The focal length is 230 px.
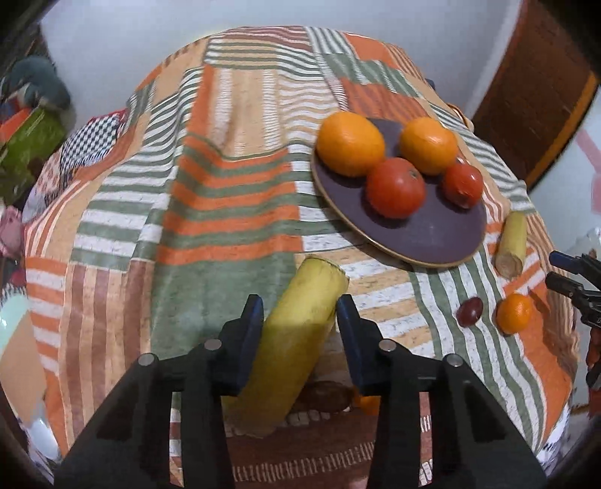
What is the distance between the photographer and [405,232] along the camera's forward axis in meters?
0.181

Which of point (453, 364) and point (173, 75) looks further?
point (173, 75)

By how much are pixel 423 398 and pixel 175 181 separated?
0.765ft

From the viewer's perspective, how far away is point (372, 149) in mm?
173

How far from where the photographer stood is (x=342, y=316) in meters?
0.102

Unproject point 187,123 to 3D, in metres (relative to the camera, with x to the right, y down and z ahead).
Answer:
(-0.105, -0.109, 0.174)

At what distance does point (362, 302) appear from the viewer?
5.90 inches

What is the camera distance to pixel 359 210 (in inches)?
7.19

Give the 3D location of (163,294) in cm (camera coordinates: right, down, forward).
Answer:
(-9.4, 3.5, 13.5)

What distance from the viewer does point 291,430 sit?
101 millimetres

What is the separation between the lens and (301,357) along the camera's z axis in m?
0.101

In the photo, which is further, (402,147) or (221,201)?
(402,147)

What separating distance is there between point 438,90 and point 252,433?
6.931 feet

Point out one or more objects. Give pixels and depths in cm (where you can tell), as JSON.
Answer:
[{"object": "wooden door", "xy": [533, 98]}, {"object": "striped patchwork cloth", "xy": [225, 196], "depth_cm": 18.8}, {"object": "dark purple plate", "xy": [432, 233], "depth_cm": 18.4}]

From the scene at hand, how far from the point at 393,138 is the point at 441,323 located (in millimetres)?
204

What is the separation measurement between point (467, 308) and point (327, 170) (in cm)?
16.5

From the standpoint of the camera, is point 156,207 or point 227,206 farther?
point 227,206

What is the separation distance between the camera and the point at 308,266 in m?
0.125
